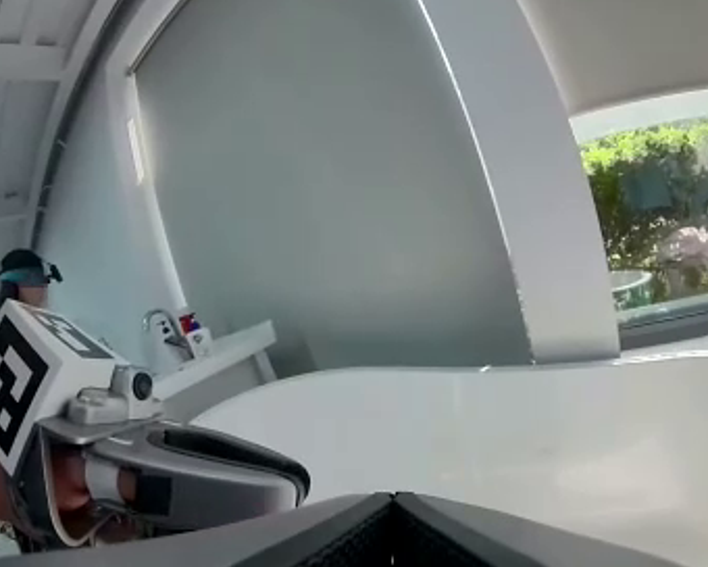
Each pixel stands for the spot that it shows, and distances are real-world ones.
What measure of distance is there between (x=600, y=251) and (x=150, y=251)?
1864 mm

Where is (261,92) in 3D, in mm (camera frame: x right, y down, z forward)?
(-361, -726, 1136)

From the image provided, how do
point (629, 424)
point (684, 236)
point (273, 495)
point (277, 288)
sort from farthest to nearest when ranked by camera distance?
point (277, 288), point (684, 236), point (629, 424), point (273, 495)

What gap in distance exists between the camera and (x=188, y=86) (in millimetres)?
1354

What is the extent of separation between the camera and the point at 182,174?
57.06 inches

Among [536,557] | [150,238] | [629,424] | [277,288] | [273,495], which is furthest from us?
[150,238]

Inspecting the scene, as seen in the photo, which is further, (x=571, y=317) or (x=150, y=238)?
(x=150, y=238)

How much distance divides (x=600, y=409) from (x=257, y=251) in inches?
49.01

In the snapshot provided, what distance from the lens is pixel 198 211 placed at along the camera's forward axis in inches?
55.80

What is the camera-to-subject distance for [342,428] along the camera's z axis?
0.804 m

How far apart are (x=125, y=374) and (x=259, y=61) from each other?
134.1 cm

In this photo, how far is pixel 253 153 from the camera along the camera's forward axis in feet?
3.926

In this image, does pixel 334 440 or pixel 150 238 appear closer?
pixel 334 440

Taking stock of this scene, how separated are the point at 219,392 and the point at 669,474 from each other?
1.206 m

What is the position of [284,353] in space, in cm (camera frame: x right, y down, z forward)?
(-29.5, 28.4, 128.6)

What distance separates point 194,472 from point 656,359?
772 millimetres

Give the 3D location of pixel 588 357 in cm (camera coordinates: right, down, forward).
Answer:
(52.8, 15.3, 57.7)

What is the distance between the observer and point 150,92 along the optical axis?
1.531 meters

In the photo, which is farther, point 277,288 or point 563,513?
point 277,288

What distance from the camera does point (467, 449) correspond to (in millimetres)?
687

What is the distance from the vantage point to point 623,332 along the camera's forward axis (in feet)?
2.451

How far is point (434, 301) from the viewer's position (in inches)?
36.33

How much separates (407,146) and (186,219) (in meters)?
1.125
